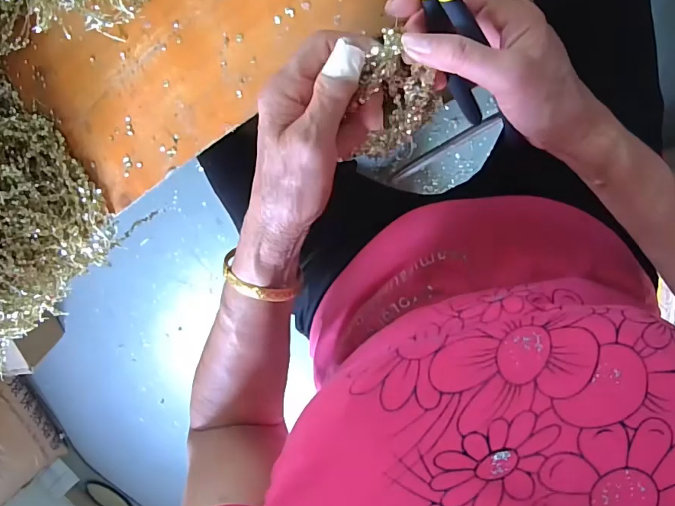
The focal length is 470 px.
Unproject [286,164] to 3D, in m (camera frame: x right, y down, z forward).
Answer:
(-0.026, -0.045, 0.239)

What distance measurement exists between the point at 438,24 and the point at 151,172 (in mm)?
254

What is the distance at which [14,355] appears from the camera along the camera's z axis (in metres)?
1.128

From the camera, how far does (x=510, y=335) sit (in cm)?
21.0

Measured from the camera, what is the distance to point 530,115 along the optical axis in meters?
0.213

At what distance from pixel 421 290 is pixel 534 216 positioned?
0.107 meters

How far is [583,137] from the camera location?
0.215 metres

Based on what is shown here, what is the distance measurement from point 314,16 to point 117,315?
1.159 metres

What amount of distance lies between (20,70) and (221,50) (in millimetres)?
214

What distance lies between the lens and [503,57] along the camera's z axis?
201 mm

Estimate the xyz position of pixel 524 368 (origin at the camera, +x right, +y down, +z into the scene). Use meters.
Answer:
(0.082, 0.053, 0.194)

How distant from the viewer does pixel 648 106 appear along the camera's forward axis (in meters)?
0.378

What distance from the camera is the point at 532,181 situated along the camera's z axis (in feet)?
1.546

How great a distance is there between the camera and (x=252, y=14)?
11.84 inches

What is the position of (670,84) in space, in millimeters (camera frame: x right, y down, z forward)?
(674, -332, 734)

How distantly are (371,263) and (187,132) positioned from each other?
0.181 metres

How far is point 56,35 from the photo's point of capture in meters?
0.323
